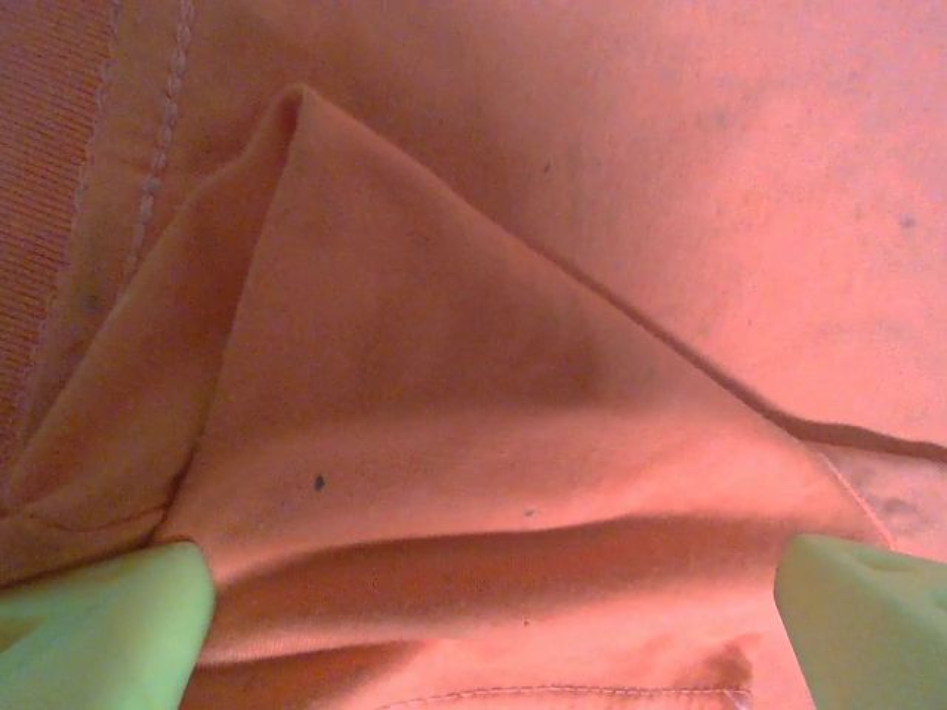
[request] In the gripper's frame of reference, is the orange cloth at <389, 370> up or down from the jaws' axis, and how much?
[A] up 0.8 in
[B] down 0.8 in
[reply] [A] up 0.8 in
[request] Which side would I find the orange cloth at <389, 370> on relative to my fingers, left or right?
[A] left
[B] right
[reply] [A] left
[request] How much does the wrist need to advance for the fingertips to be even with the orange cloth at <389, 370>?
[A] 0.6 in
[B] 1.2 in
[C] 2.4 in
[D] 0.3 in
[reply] [B] 1.2 in
